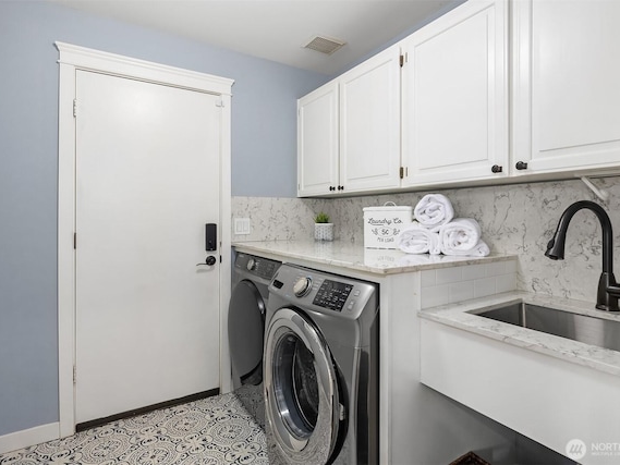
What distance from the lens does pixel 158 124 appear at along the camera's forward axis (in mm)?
2298

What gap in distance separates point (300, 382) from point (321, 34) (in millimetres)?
2092

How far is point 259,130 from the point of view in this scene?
2.68m

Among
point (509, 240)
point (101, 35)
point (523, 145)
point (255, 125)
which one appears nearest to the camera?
point (523, 145)

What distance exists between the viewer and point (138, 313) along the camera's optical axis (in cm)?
226

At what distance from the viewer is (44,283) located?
2.02 meters

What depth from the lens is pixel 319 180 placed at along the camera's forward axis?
255 cm

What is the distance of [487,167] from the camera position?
1.45 m

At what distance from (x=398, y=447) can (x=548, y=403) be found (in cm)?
54

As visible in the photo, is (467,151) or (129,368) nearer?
(467,151)

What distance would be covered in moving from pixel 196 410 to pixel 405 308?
1.69 meters

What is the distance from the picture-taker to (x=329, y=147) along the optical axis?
2428 millimetres

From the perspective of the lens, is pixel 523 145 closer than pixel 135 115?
Yes

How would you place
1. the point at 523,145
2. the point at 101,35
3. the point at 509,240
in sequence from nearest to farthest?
the point at 523,145, the point at 509,240, the point at 101,35

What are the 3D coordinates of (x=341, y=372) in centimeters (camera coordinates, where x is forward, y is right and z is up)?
(129, 12, -51)

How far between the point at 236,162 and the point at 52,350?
1588 millimetres

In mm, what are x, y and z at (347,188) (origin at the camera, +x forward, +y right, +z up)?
(2285, 240, 280)

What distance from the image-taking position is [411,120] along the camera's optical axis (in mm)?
1773

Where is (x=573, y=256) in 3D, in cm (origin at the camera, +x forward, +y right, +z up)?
(150, 113, -10)

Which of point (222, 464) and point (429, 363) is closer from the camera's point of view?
point (429, 363)

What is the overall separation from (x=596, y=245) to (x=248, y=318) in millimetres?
1736

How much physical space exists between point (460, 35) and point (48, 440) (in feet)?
9.66

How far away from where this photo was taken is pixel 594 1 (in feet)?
3.68
